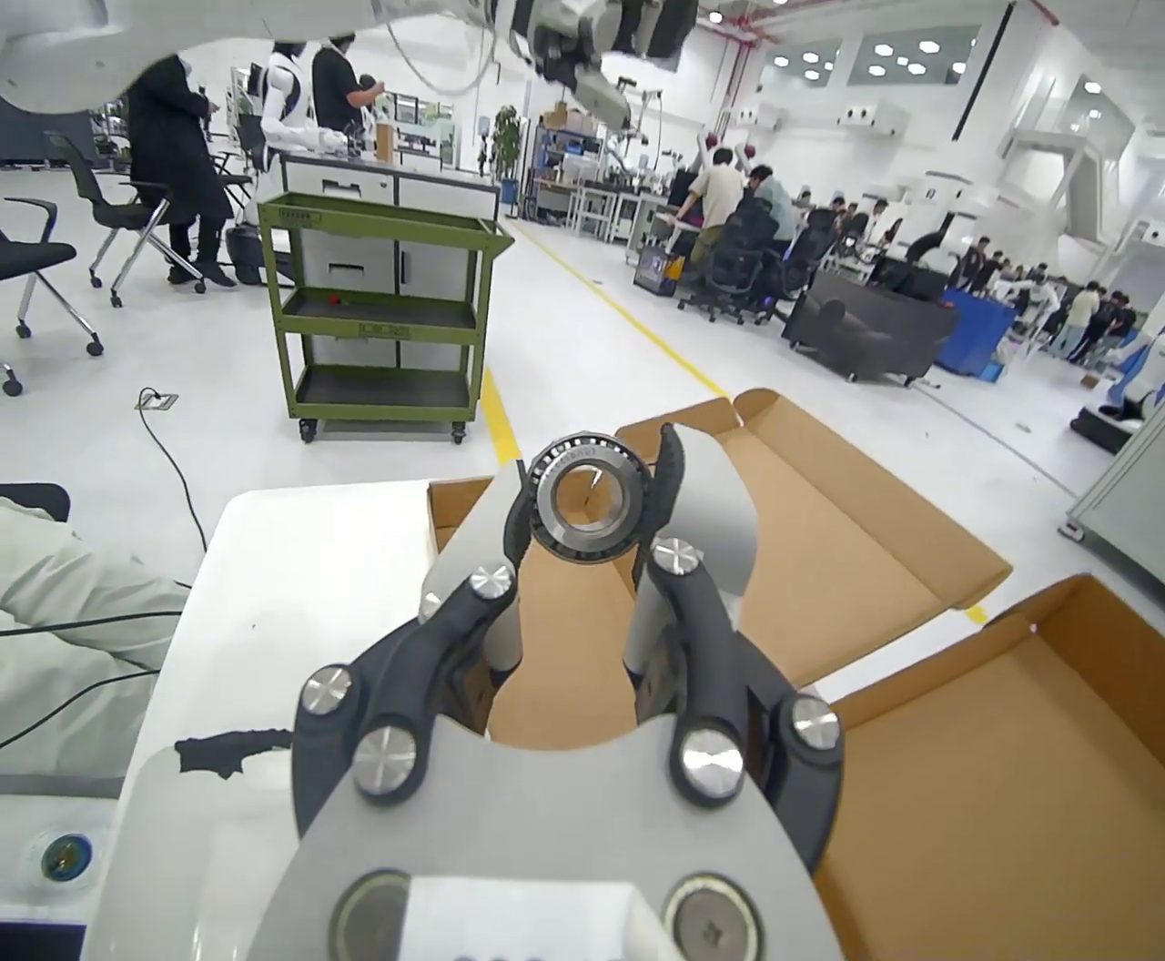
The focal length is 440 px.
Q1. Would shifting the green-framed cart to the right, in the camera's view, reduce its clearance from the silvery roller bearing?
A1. yes

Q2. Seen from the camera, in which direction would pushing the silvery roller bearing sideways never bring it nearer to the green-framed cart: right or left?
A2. right

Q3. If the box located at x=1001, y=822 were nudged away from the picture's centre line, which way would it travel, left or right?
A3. right

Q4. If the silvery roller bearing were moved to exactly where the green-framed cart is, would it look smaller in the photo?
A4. yes

